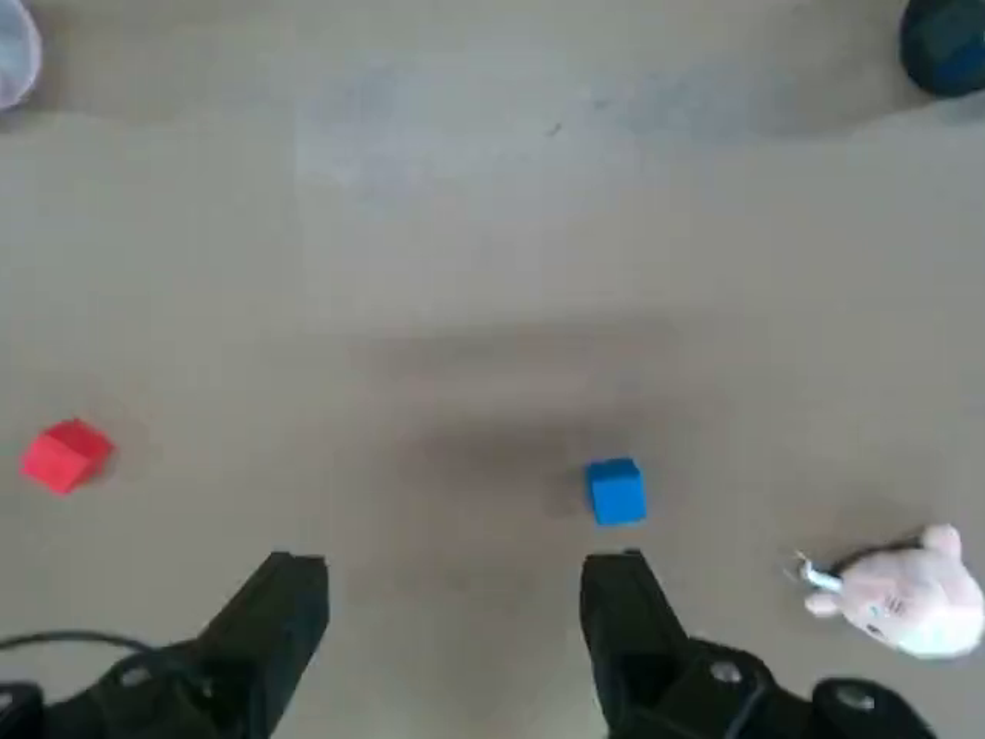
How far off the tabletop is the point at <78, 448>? 2.6 cm.
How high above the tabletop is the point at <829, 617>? 0.0 cm.
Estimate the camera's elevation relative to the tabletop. 42.3 cm.
